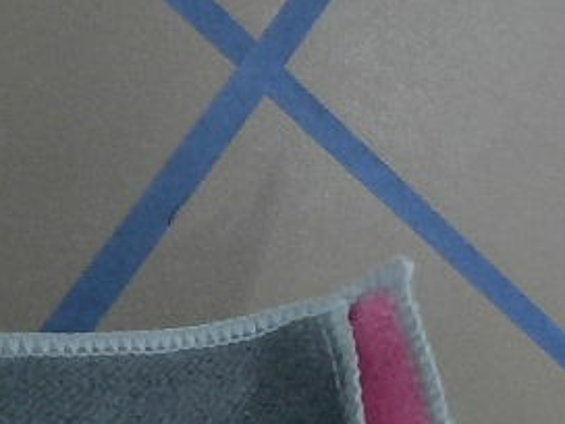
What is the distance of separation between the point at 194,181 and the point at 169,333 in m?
0.040

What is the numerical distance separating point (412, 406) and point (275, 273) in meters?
0.057

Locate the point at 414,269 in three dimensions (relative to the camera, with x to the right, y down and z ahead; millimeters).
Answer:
(39, 17, 280)

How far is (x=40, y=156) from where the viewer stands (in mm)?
232

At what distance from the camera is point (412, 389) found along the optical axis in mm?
223

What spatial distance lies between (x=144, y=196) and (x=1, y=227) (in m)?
0.036

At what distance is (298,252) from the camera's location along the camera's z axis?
10.32 inches

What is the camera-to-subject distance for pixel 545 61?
319mm

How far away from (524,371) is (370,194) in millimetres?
77

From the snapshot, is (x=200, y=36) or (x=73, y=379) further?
(x=200, y=36)

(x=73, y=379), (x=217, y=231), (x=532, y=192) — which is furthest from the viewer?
(x=532, y=192)

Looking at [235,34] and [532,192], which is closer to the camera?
[235,34]

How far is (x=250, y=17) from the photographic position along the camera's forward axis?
26.7 cm

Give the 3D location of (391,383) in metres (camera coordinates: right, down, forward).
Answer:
(0.026, 0.040, 0.225)

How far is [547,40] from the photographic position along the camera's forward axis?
1.052 feet

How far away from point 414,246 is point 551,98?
0.079 m

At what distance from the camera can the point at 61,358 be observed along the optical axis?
22.2 cm

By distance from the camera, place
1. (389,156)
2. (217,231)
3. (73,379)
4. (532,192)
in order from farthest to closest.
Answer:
(532,192) → (389,156) → (217,231) → (73,379)

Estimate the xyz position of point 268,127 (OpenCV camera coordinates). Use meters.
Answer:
(-0.003, -0.023, 0.265)

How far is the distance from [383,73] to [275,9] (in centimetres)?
3.8

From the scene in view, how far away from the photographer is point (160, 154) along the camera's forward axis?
248 millimetres

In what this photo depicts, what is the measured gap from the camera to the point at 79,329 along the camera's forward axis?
22.9 cm

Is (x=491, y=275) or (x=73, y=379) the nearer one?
(x=73, y=379)
